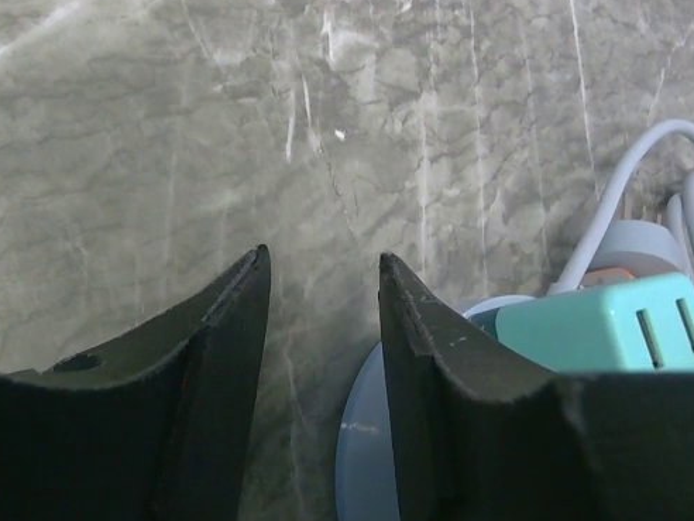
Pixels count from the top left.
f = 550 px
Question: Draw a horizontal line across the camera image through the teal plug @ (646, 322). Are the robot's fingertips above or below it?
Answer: above

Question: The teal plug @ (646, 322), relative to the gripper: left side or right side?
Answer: right

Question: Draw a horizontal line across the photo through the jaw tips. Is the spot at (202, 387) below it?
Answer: yes

